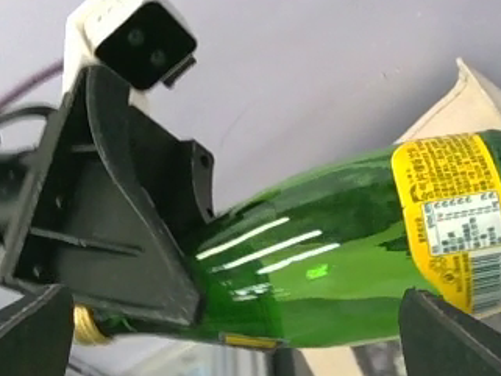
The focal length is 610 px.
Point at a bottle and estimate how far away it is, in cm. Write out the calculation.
Pixel: (308, 266)
Endpoints: (290, 180), (330, 345)
Apparent size = sqrt((330 - 290)**2 + (345 - 180)**2) = 170 px
True size ~ 5.9 cm
Depth = focal length * true size / apparent size = 610 * 5.9 / 170 = 21.2 cm
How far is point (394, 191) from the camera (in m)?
0.195
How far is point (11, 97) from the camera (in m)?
0.550
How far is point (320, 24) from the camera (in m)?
0.564
